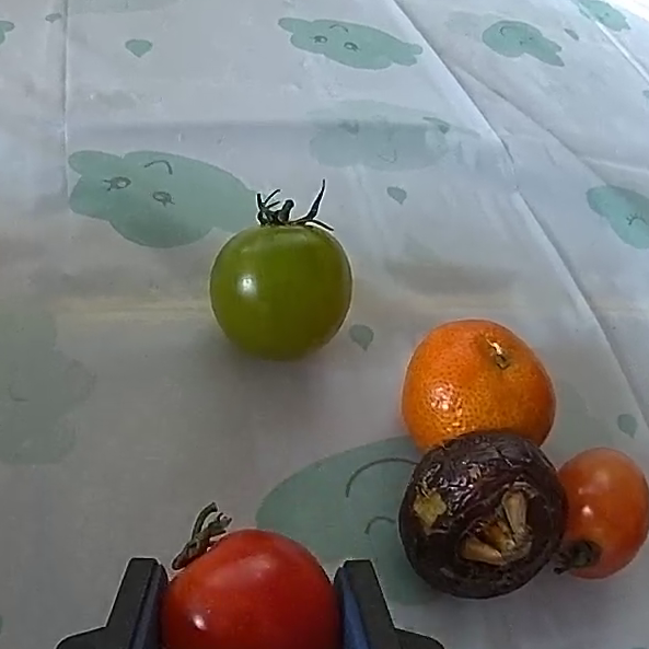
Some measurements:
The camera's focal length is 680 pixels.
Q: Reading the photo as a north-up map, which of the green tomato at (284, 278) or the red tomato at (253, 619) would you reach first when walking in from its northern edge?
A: the green tomato
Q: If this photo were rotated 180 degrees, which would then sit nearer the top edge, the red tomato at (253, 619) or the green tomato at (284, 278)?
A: the red tomato
